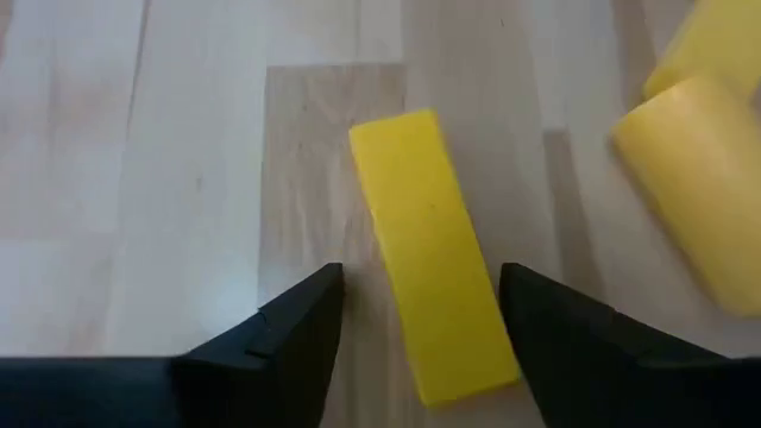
Input: Roughly where is the yellow bar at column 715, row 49 relative to the camera, in mm? Use x forward, y left, z up for the axes and give x, y, z.
Output: (115, -100, 51)
